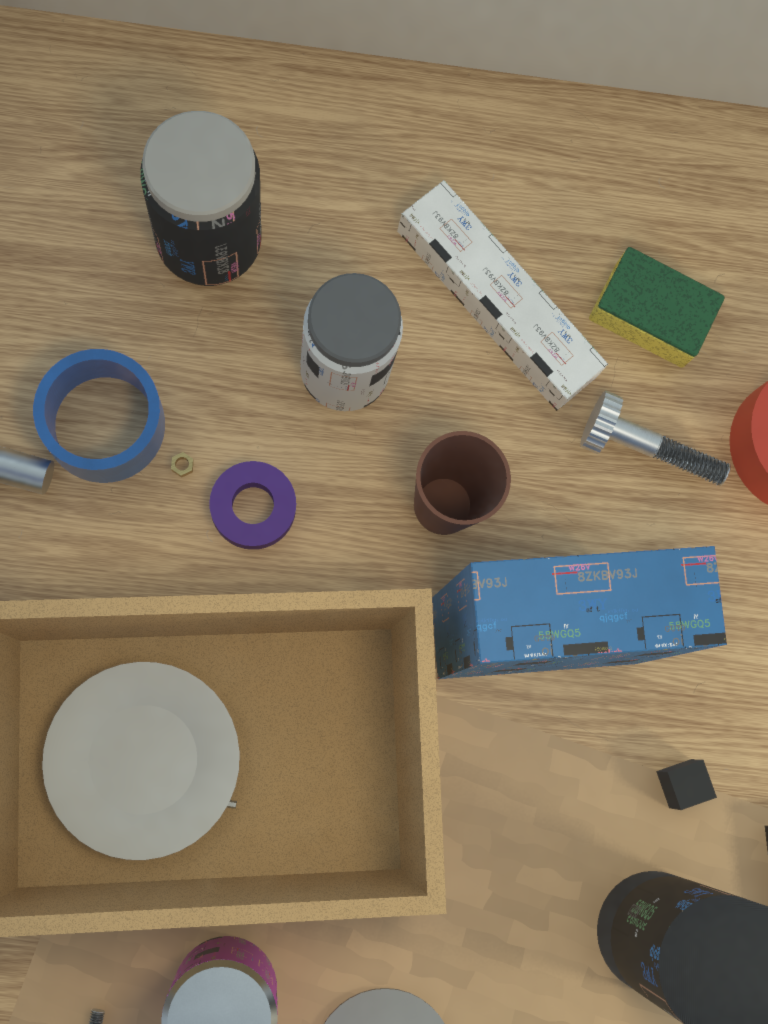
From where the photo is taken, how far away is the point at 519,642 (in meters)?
0.778

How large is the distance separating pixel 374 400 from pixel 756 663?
363mm

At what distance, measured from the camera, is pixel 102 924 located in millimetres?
761

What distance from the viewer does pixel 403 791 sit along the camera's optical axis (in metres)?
0.910

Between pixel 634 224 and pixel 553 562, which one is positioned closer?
pixel 553 562

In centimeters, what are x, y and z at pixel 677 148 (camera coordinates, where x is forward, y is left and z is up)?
(107.1, -24.7, 30.5)

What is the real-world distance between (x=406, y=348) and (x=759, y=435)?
0.283 meters

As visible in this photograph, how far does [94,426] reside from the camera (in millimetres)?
987

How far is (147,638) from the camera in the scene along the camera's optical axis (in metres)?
0.958

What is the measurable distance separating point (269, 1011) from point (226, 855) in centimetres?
14.3

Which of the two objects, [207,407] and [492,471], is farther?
[207,407]

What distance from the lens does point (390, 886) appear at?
83.6 cm

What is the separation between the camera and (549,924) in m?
0.949

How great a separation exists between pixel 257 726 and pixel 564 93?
0.580 metres

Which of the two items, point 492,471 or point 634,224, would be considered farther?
point 634,224

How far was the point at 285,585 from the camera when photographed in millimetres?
978

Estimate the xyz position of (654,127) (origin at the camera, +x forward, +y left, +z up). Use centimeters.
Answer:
(107.2, -22.8, 32.3)
